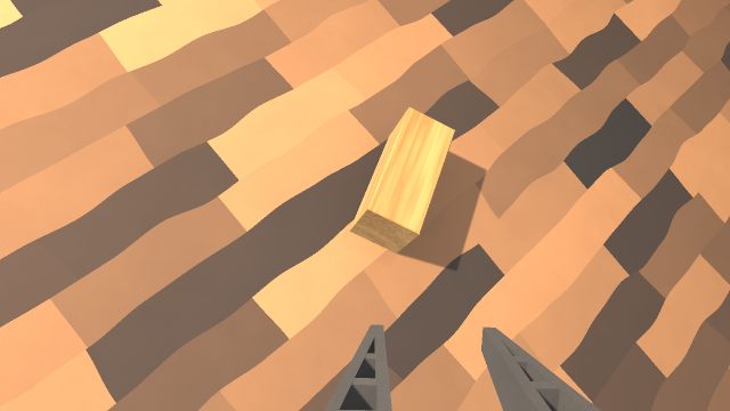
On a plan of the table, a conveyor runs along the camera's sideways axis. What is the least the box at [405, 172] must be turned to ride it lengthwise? ~69 degrees.
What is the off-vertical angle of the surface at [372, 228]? ~0 degrees.
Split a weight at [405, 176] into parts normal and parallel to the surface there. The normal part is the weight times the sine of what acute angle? ~90 degrees.
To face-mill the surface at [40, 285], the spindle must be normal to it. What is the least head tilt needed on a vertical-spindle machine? ~0 degrees.
